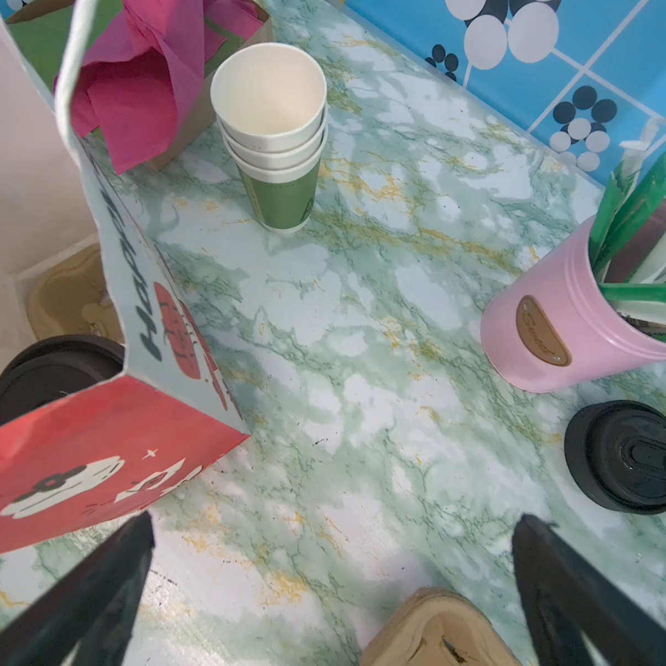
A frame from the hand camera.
On which side of the gripper does the pink pot at (558, 341) appear in the picture, right or left? right
Would moving the black lid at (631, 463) left or right bring it to the horizontal centre of the image? left
which way does the black lid move in the image to get to the pink pot at (558, 341), up or down? up
Advancing 8 cm: do the gripper fingertips pass the black lid? No
Would the fingertips end up beyond the pink pot at (558, 341) if the gripper moved forward exactly 30 cm? Yes
